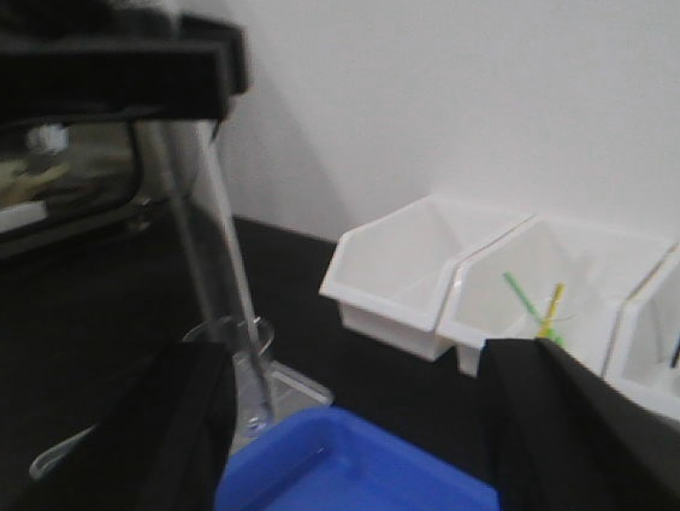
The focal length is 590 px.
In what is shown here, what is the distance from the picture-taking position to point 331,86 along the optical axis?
899 mm

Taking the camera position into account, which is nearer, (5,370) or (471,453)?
(471,453)

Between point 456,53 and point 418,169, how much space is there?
6.68 inches

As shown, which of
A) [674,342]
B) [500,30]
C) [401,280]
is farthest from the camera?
[401,280]

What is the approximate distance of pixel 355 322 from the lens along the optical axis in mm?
704

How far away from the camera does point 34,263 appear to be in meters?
0.99

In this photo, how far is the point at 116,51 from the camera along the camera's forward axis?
0.16m

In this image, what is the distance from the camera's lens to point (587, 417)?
0.09 meters

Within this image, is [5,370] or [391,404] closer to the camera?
[391,404]

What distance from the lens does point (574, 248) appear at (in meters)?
0.71

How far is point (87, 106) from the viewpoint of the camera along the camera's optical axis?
16.1cm

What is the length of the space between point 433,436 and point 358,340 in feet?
0.63

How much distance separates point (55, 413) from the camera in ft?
2.05

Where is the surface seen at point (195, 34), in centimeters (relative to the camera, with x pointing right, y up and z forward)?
(-4.8, 7.3, 19.5)

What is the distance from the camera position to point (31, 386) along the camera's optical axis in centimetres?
67.5

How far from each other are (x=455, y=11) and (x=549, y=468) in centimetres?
73.4

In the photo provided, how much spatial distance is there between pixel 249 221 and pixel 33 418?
23.39 inches

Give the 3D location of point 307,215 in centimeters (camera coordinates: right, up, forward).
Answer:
(-5.7, 7.0, 103.1)

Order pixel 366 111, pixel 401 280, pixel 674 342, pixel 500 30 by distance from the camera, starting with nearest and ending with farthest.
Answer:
pixel 674 342, pixel 500 30, pixel 401 280, pixel 366 111

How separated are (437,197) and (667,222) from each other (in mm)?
295

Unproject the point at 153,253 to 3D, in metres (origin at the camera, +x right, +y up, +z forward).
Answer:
(-0.324, 0.004, 1.047)

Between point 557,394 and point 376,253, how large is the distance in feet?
2.09

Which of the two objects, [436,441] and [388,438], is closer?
[388,438]
